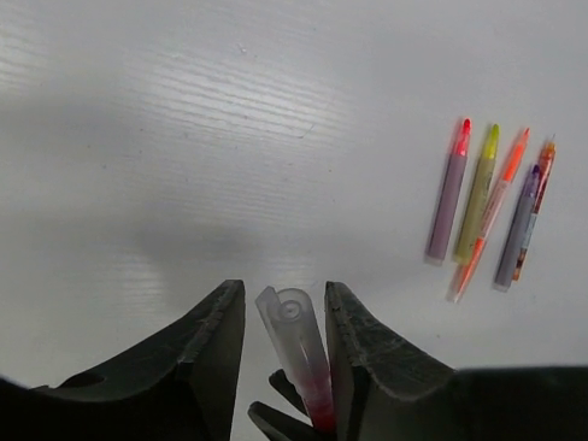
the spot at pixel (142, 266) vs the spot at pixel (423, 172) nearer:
The spot at pixel (142, 266)
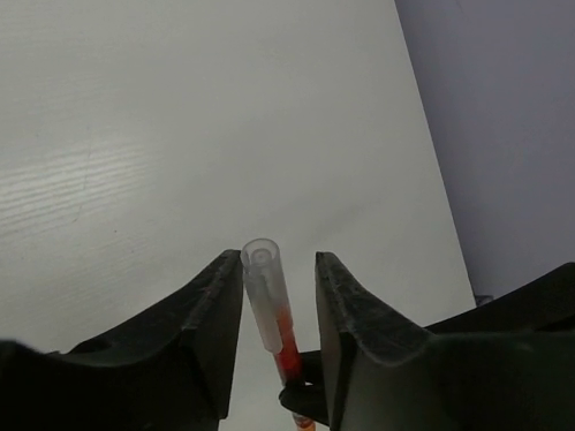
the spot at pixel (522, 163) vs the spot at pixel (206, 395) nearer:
The spot at pixel (206, 395)
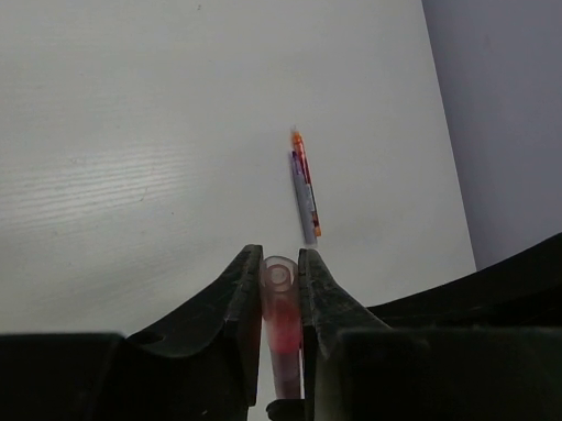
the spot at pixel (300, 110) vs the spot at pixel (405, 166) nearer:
The spot at pixel (300, 110)
